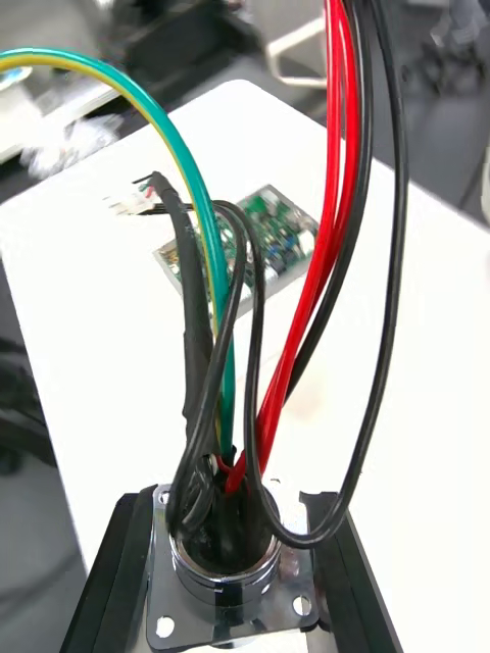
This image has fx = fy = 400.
- Would the spot at pixel (408, 311) be farther from the viewpoint than the spot at pixel (51, 617)?
- No
- The spot at pixel (402, 40) — depth? Reply in plain English.
- I'd say 96.7 inches.
- How long would a straight line from the spot at pixel (402, 40) to the spot at pixel (417, 374) be? Reply in plain English.
- They're about 108.9 inches apart.
- Which is at less depth: the spot at pixel (417, 374) or the spot at pixel (133, 177)? Reply in plain English.
- That would be the spot at pixel (417, 374).
- Has the spot at pixel (70, 92) got more than 200 inches of space between it and the camera?
- No
- Estimate the distance from the camera to the spot at pixel (32, 628). Reply in plain English.
- It's 43.8 inches away.
- How far is the spot at pixel (133, 177) from the spot at pixel (32, 628)? Reply in plain English.
- Estimated: 49.5 inches.
